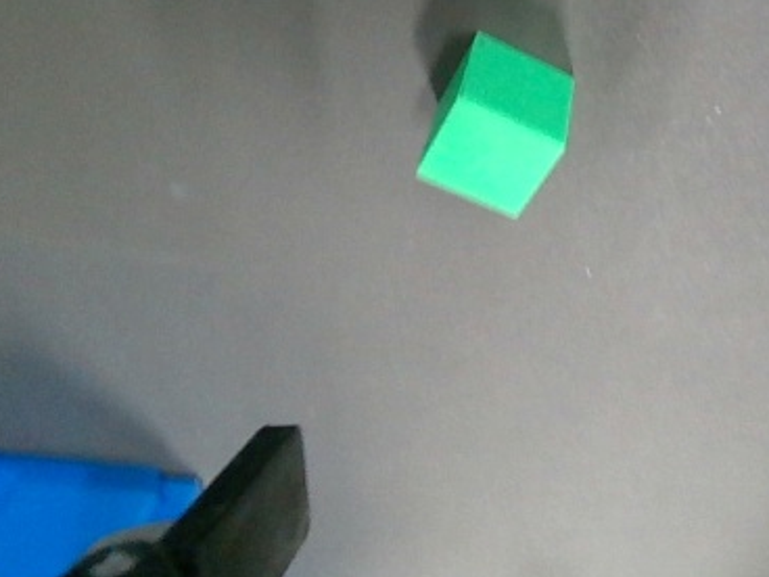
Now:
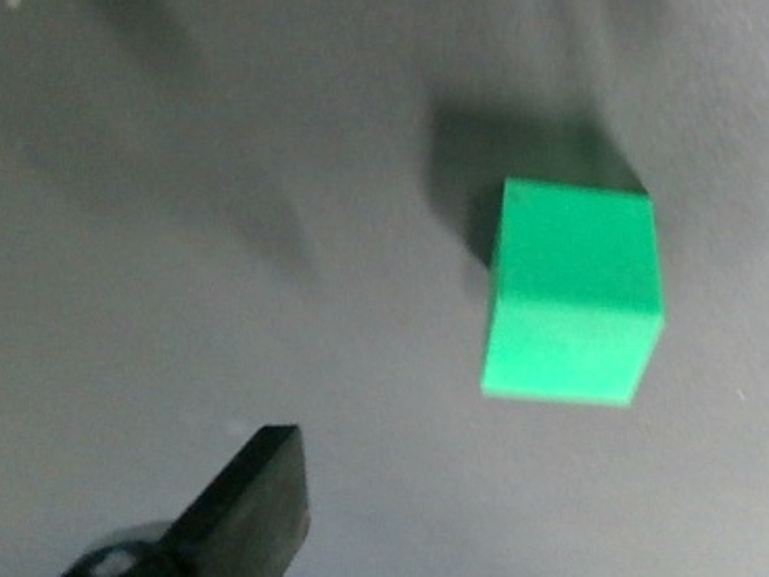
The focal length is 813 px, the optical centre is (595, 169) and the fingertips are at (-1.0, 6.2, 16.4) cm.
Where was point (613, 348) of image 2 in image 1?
[521, 162]
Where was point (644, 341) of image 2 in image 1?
[545, 165]
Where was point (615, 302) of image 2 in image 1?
[534, 125]
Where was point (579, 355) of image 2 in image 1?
[495, 161]
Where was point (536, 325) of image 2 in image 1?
[473, 127]
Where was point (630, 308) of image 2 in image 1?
[543, 132]
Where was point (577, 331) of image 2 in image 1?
[501, 138]
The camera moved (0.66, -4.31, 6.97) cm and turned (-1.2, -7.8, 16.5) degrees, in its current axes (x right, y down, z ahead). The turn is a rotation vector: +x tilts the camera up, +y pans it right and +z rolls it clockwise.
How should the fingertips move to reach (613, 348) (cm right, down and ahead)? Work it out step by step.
Same point in image 1: (521, 162)
Lens distortion: small
Corrected for the turn = (521, 162) rotated by (1.2, 7.8, -16.5) degrees = (629, 151)
Parallax in y = 151 - 348 = -197 px
Pixels from centre = 151 - 169 = -18 px
Depth = (focal length * move down - pixels from centre * move ahead) / parallax = (813 * (-4.31) - (-18) * 6.97) / (-197) = (-3504.03 - (-125.46)) / (-197) = -3378.57 / (-197) = 17.2 cm
Right of the camera = (x - centre x) * depth / focal length = (613 - 595) * 17.2 / 813 = 0.4 cm
Down from the camera = (y - centre y) * depth / focal length = (348 - 169) * 17.2 / 813 = 3.8 cm
Offset = (right, down, depth) - fingertips = (0.4, 3.8, 17.2) - (-1.0, 6.2, 16.4) = (1.4, -2.4, 0.8) cm
Between the fingers? no
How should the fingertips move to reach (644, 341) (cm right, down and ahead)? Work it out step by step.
Same point in image 1: (545, 165)
Lens distortion: small
Corrected for the turn = (545, 165) rotated by (1.2, 7.8, -16.5) degrees = (653, 147)
Parallax in y = 147 - 341 = -194 px
Pixels from centre = 147 - 169 = -22 px
Depth = (focal length * move down - pixels from centre * move ahead) / parallax = (813 * (-4.31) - (-22) * 6.97) / (-194) = (-3504.03 - (-153.34)) / (-194) = -3350.69 / (-194) = 17.3 cm
Right of the camera = (x - centre x) * depth / focal length = (644 - 595) * 17.3 / 813 = 1.0 cm
Down from the camera = (y - centre y) * depth / focal length = (341 - 169) * 17.3 / 813 = 3.7 cm
Offset = (right, down, depth) - fingertips = (1.0, 3.7, 17.3) - (-1.0, 6.2, 16.4) = (2.0, -2.5, 0.9) cm
Between the fingers? no
